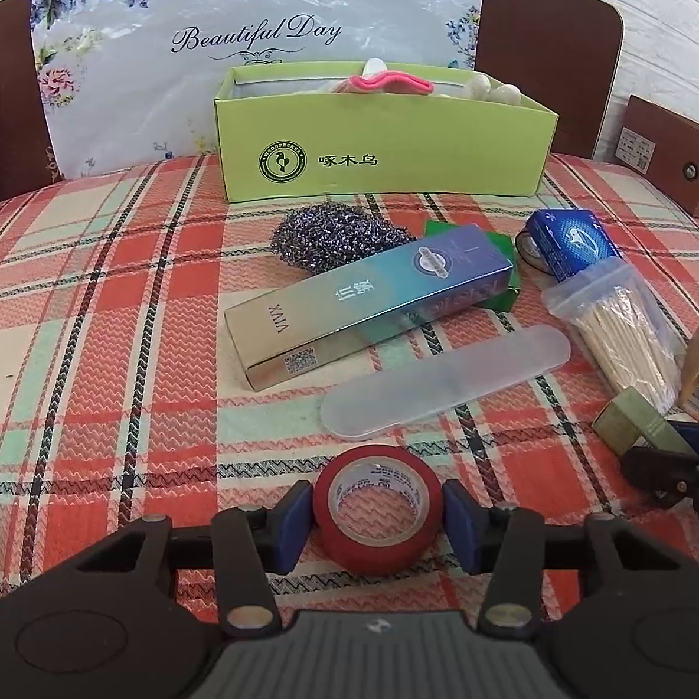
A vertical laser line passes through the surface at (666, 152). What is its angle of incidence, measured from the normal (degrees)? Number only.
89

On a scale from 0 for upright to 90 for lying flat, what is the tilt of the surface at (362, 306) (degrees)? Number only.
76

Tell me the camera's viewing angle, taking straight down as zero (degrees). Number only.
44

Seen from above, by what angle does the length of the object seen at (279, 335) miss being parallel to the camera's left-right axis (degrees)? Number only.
23

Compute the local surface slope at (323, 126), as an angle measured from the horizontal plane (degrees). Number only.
87

